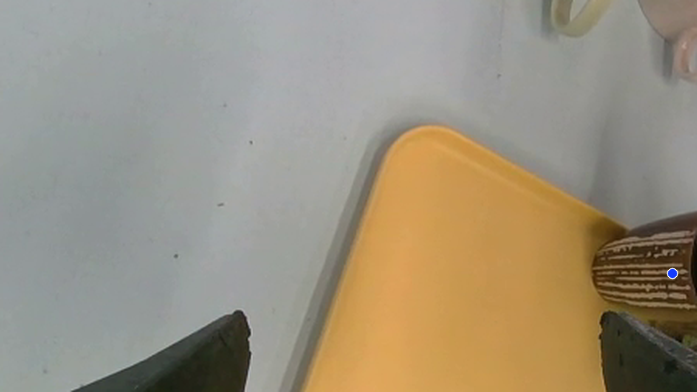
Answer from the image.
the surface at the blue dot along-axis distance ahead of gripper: 11.1 centimetres
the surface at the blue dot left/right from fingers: Right by 12.9 centimetres
